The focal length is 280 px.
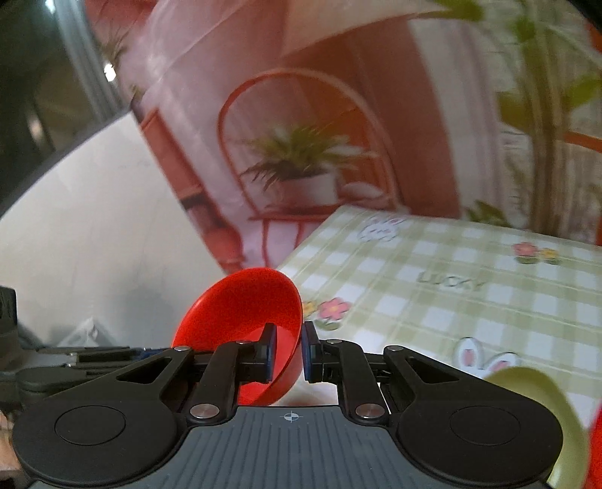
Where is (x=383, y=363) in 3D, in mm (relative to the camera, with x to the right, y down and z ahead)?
(31, 34, 86)

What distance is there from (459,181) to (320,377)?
46.3 centimetres

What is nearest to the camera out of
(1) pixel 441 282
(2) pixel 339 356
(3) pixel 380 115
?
(2) pixel 339 356

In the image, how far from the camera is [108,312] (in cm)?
101.1

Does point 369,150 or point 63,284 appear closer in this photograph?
point 369,150

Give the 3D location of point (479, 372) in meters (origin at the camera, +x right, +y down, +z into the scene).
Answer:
(0.191, 0.110, 0.219)

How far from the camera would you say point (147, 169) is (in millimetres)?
923

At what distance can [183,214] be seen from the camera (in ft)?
3.335

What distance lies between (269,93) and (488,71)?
0.393m

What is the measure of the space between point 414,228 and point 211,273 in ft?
2.871

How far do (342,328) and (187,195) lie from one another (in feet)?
2.333

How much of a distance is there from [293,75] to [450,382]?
0.512m

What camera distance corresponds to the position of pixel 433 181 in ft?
1.468

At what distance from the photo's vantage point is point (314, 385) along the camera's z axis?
0.290 meters

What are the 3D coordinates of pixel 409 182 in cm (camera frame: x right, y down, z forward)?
(22.6, -15.0, 48.3)

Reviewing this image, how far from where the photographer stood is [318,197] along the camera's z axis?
640 mm

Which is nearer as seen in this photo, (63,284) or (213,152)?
(213,152)

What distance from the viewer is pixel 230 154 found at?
65.0 centimetres

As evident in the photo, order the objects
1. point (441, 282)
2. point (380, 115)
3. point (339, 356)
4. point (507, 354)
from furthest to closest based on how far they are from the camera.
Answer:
point (380, 115), point (441, 282), point (507, 354), point (339, 356)

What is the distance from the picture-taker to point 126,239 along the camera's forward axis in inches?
38.24

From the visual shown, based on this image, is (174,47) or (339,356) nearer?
(339,356)

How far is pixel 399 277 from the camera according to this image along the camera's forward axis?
0.372m

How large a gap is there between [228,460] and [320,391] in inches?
10.45
